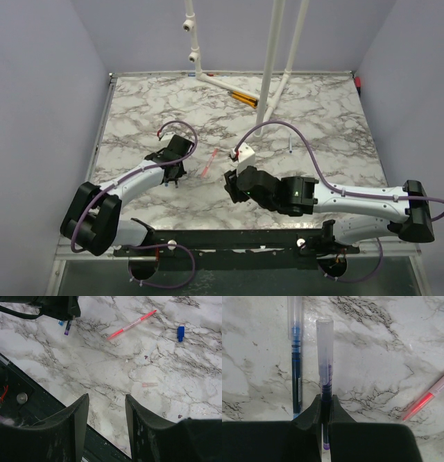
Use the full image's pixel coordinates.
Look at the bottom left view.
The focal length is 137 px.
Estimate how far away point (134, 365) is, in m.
0.32
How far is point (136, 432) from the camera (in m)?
0.08
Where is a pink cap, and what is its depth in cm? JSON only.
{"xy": [150, 385], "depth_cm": 30.9}
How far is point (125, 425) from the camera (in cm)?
30.9
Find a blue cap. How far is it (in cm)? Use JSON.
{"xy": [180, 333], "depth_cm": 30.4}
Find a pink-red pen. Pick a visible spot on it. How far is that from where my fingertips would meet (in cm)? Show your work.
Where the fingertips would meet: pixel (106, 397), depth ~ 14.9 cm
Pink-red pen: pixel (131, 324), depth ~ 32.6 cm
Ahead = object depth - fingertip depth = 32.6 - 14.9 = 17.7 cm
Right of the fingertips ~ 5.3 cm
Down from the fingertips ~ -15.2 cm
Distance = sqrt(ahead**2 + right**2 + down**2) = sqrt(17.7**2 + 5.3**2 + (-15.2)**2) = 23.9 cm
